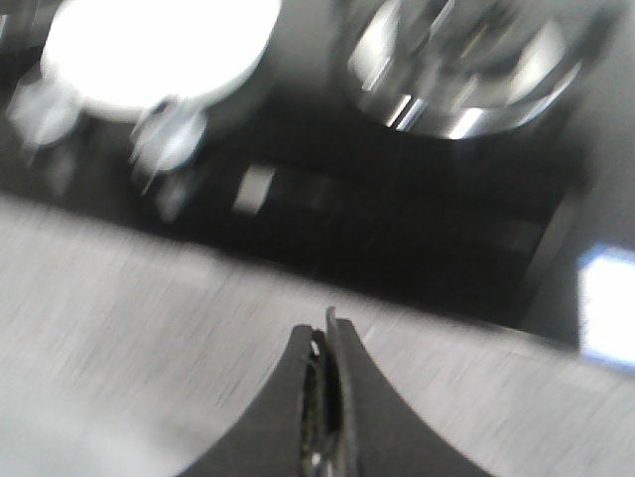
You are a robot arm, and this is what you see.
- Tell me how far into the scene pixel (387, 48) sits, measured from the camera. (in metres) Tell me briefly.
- Seen from the camera, pixel (387, 48) lies at a depth of 0.392 m.
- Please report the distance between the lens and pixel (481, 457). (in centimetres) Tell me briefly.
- Seen from the camera, pixel (481, 457) lies at a depth of 22.3 cm.
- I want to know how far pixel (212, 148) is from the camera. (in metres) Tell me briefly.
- The distance from the camera to pixel (212, 148) is 0.360 m.
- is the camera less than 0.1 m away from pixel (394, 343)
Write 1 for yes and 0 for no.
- 0
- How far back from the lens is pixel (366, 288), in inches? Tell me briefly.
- Along the camera's viewing axis, pixel (366, 288) is 11.0 in out.
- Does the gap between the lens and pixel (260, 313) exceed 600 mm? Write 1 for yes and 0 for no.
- 0
